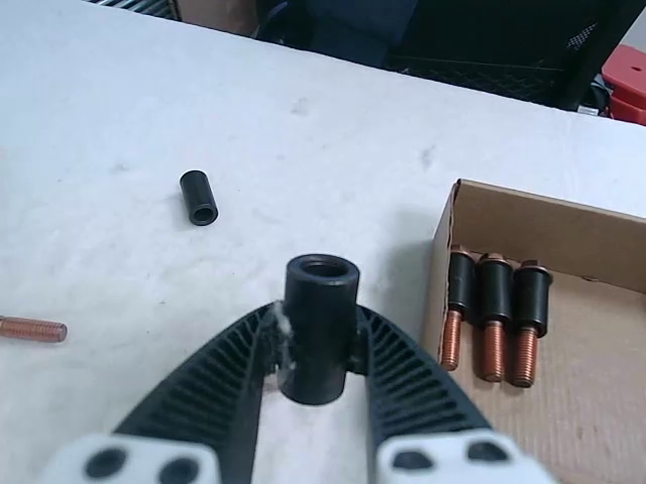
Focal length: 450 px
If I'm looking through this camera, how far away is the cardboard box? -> Estimated at 25.5 cm.
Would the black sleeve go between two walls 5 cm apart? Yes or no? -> Yes.
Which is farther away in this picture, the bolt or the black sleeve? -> The bolt lies farther out.
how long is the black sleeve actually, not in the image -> I'd put the black sleeve at 4.3 cm.
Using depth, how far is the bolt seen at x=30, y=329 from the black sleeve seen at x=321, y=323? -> I'd say 16.8 cm.
